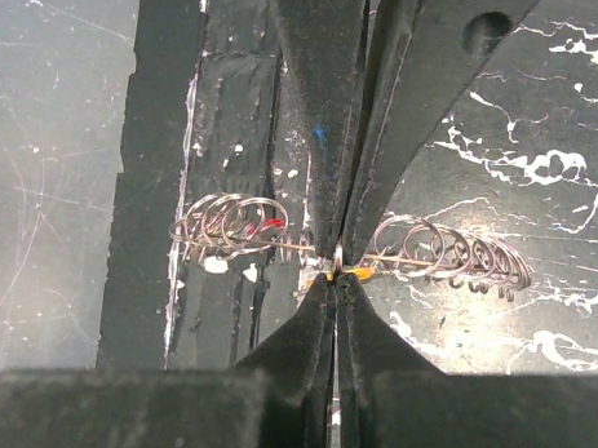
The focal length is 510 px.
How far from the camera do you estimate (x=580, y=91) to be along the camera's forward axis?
35.4 cm

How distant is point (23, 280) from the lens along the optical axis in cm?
41.6

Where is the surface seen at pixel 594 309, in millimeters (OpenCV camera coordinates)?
(209, 60, 339)

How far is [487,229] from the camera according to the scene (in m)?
0.357

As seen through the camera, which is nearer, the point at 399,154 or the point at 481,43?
the point at 481,43

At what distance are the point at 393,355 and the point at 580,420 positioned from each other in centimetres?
5.7

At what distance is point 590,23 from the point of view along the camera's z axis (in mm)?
356

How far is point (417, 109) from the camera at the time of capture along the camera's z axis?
0.099 meters

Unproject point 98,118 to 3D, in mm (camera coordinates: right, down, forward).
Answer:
(-159, -85, 417)

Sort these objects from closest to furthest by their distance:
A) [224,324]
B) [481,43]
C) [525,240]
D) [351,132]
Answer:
[481,43], [351,132], [525,240], [224,324]

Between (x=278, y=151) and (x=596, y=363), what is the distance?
0.910 feet

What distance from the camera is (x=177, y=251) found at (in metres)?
0.396

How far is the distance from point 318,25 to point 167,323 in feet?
1.116

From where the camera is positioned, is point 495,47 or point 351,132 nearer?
point 495,47

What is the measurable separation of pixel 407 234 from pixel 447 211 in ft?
0.111

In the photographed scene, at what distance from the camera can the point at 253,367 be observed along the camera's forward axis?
0.082 meters

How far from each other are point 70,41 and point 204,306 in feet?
0.803

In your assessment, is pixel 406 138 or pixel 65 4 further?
pixel 65 4

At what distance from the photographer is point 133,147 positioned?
409 mm

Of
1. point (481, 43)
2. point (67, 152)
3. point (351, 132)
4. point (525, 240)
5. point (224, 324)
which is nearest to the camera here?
point (481, 43)

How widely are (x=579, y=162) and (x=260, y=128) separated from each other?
240 millimetres

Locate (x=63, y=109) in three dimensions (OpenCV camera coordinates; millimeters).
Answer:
(-189, -93, 423)

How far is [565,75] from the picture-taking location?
357mm
